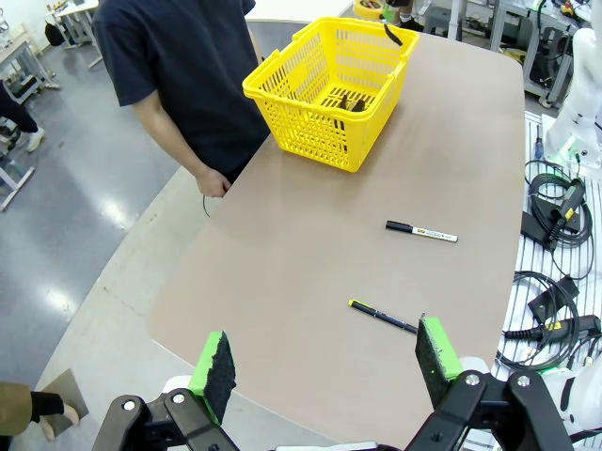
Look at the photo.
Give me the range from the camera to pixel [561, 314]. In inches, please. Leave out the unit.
23.5
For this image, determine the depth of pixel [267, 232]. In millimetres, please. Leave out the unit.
645
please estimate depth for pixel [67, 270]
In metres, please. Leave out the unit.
1.751
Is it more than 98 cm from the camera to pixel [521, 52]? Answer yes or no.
yes
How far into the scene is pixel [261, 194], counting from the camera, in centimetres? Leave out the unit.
69.5
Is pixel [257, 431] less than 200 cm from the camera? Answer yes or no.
yes
